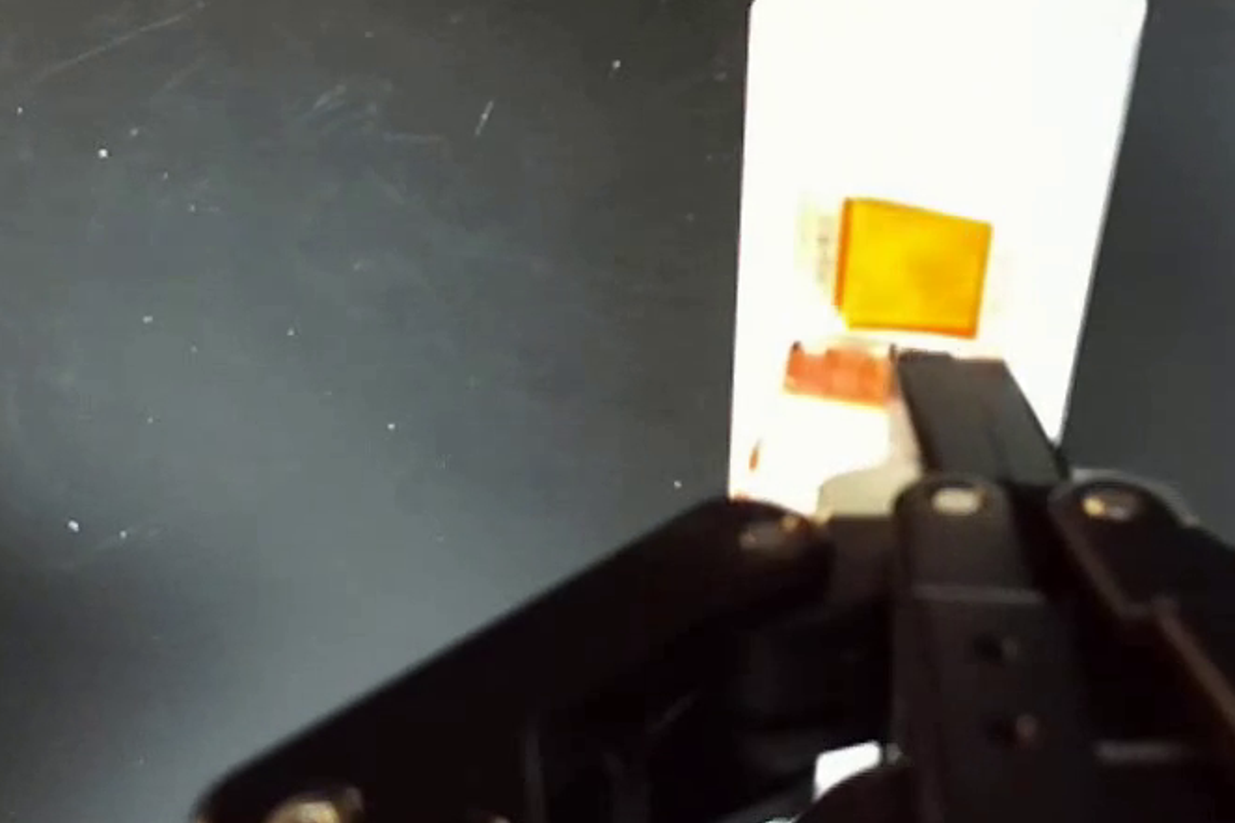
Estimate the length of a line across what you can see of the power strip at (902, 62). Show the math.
Physical size ≈ 5.4 cm
Edges: (747, 54), (1132, 74)
Size in pixels = √((1132 - 747)² + (74 - 54)²) = 386 px
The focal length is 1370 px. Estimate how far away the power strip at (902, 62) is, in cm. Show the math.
Depth = focal length · physical size / size in pixels = 1370 · 5.4 / 386 = 19.2 cm
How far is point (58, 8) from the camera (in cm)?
27.4
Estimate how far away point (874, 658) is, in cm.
12.4
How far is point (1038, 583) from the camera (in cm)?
12.0
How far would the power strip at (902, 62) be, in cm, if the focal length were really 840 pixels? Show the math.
Depth = focal length · physical size / size in pixels = 840 · 5.4 / 386 = 11.8 cm
